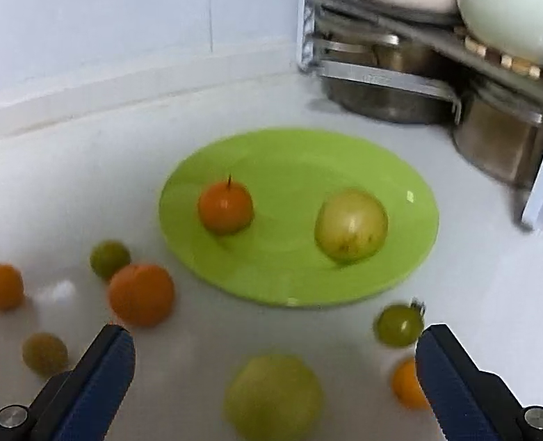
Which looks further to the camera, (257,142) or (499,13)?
(257,142)

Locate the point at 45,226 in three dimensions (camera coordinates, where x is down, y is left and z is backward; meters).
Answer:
(0.006, 0.193, -0.330)

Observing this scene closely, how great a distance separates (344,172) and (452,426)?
12.47 inches

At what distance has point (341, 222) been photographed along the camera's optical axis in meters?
0.274

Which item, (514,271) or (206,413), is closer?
(206,413)

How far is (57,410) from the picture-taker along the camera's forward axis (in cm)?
7.3

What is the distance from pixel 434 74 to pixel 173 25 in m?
0.322

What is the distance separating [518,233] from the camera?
0.327 metres

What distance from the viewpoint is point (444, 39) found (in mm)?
341

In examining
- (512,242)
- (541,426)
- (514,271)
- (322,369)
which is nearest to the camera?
(541,426)

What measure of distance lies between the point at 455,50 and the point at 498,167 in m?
0.126

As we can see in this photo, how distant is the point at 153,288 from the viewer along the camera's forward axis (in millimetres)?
244

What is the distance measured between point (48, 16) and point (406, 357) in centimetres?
50.3

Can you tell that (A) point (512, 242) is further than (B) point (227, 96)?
No

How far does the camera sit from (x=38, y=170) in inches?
15.71

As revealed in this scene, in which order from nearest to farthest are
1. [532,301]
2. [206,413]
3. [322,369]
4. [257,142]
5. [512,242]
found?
[206,413]
[322,369]
[532,301]
[512,242]
[257,142]

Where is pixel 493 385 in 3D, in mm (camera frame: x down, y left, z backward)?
(36, -48, -79)

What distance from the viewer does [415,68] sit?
420mm

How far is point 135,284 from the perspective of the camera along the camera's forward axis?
24.2 cm

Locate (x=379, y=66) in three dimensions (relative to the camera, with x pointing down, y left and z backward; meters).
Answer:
(-0.165, -0.116, -0.428)

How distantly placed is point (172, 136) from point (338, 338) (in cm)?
29.3

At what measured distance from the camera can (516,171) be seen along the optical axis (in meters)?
0.367

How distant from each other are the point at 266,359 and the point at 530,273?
0.227m
